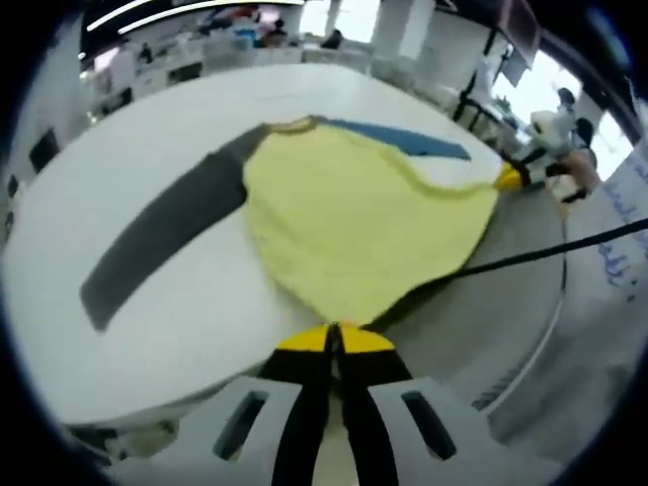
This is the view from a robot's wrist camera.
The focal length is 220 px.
Prompt: Given the white table at pixel column 182, row 304 and the spot at column 298, row 159, return the one closer to the camera.
Response: the white table at pixel column 182, row 304

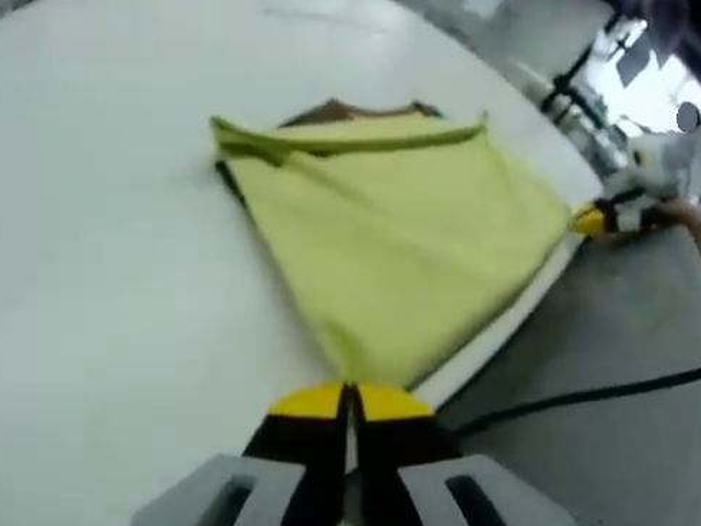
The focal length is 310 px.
Prompt: Given the brown template at pixel column 335, row 111 and the spot at column 491, row 157, return the one closer to the camera.
Response: the brown template at pixel column 335, row 111

